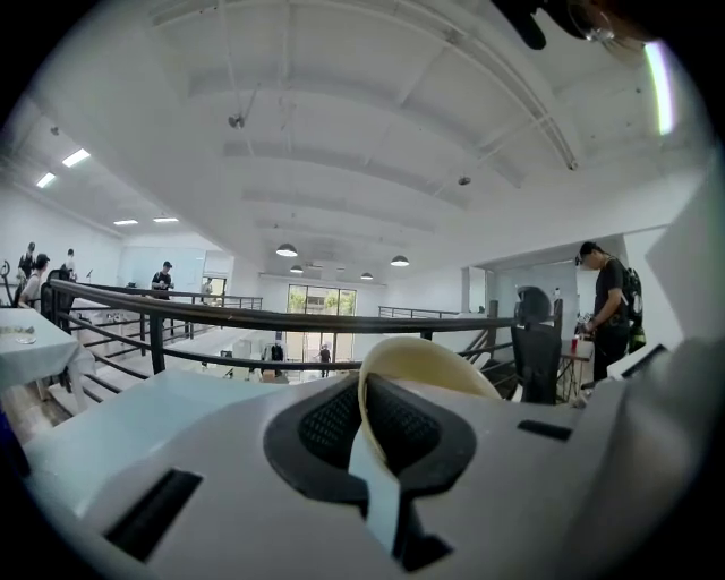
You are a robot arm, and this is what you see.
Operator: Tell me how far into the scene the spot at (323, 265) sits, measured from the camera. (in m)
Robot: 6.93
Operator: how far away is the spot at (236, 215) from the camera in this shot
(in m)
Robot: 3.51
Operator: For the spot at (262, 187) and the spot at (346, 220), which is farther from the camera?
Robot: spot at (346, 220)
